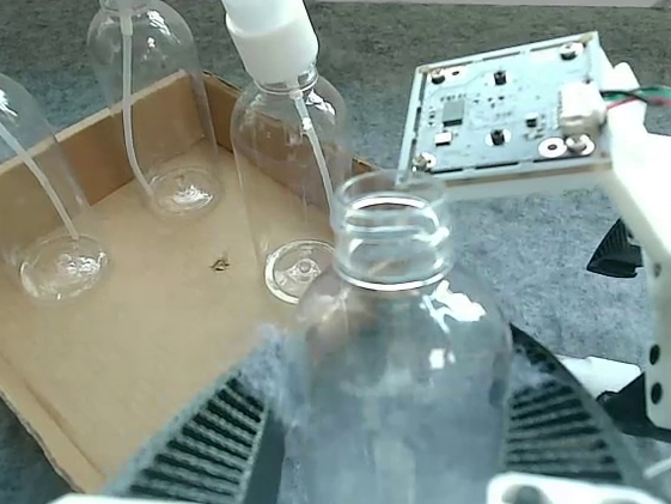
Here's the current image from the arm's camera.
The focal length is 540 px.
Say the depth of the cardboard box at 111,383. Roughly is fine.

21 centimeters

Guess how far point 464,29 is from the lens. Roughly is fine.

38 centimeters

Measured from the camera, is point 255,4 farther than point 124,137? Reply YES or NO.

NO

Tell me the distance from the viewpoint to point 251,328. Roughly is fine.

23 centimeters

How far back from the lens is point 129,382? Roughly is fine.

21 centimeters

